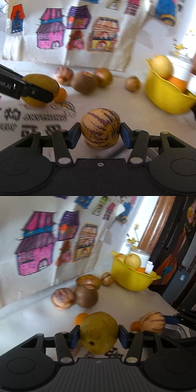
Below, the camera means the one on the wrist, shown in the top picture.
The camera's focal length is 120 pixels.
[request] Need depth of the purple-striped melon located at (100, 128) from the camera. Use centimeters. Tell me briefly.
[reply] Estimated at 12.2cm.
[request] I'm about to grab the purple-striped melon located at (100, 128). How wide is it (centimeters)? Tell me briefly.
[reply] Best guess: 4.3cm.
